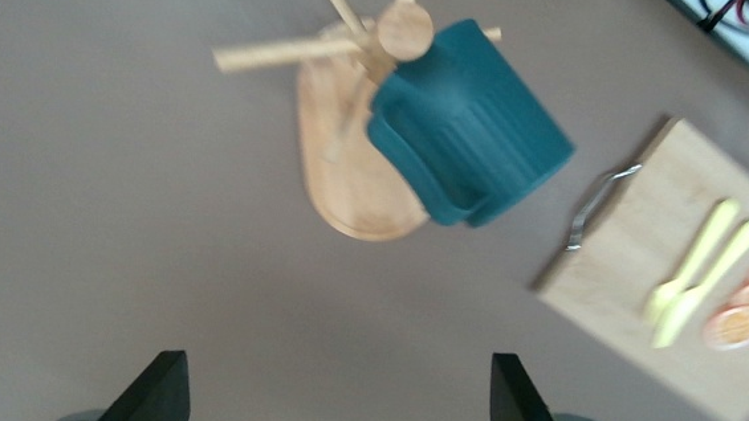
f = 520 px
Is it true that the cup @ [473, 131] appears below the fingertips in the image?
no

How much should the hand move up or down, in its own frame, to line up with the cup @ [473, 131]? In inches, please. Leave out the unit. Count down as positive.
-3.2

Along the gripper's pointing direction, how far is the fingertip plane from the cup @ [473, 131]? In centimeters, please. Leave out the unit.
8.2

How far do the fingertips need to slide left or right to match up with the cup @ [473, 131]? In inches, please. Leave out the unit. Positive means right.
2.3

